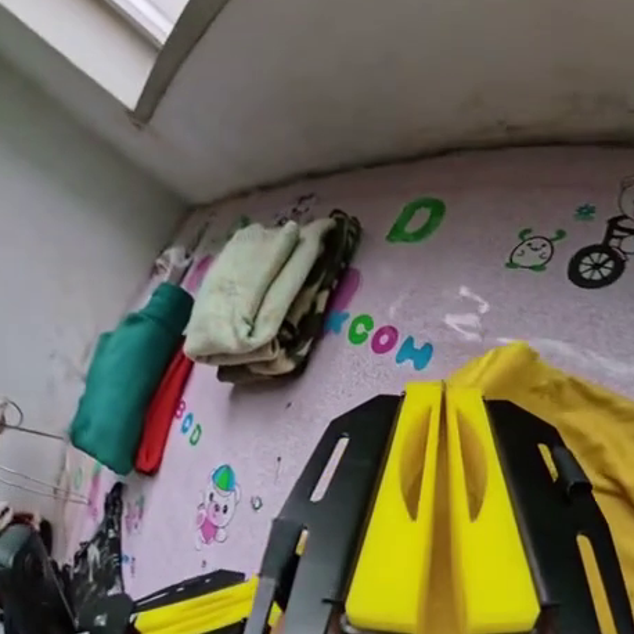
**Can you tell how far point (633, 402) is from the camera (m)? Number only.**
0.218

**Estimate depth: point (204, 438). Measure in m. Number only.**
0.683

**Is point (140, 384) set back farther from the camera than point (537, 566)? Yes or no?**
yes

**I need the actual distance from point (368, 266) to point (633, 402), not the on-screen one. Measure in m. Number only.**
0.405

**Work out how far point (561, 152) is from the camera's viewpoint. Measure in m. Number only.**
0.414

